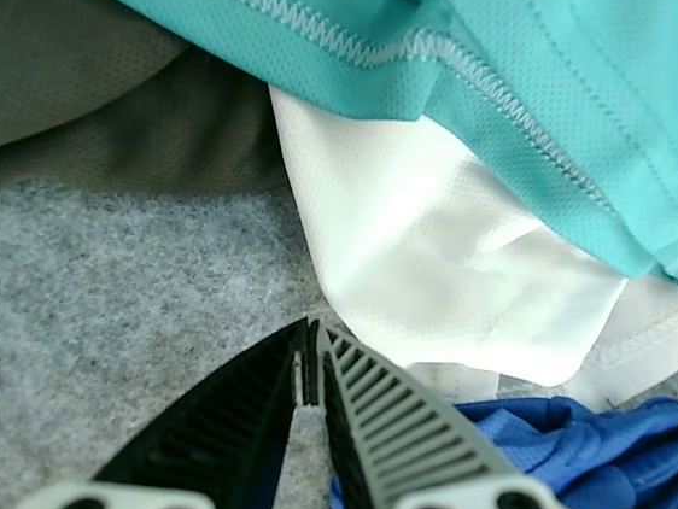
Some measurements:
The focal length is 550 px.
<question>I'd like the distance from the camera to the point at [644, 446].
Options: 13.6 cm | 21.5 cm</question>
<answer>13.6 cm</answer>
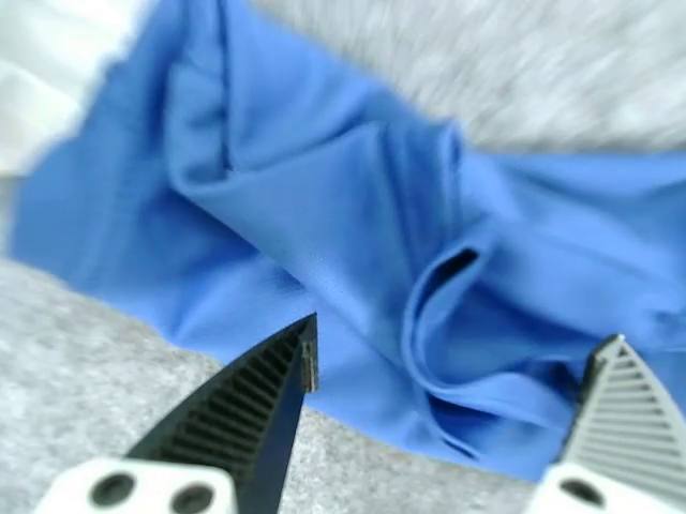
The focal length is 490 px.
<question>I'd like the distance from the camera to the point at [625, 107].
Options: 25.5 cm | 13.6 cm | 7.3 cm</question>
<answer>13.6 cm</answer>
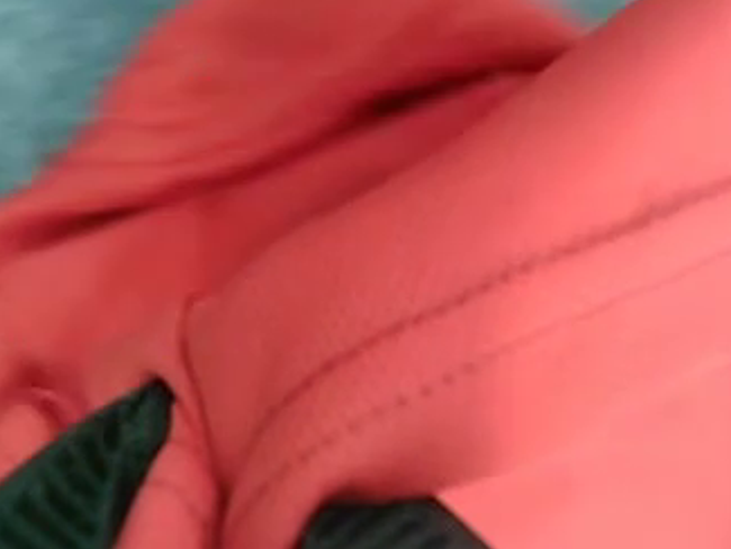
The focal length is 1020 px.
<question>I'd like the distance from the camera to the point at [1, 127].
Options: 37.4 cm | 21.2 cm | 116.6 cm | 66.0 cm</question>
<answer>21.2 cm</answer>
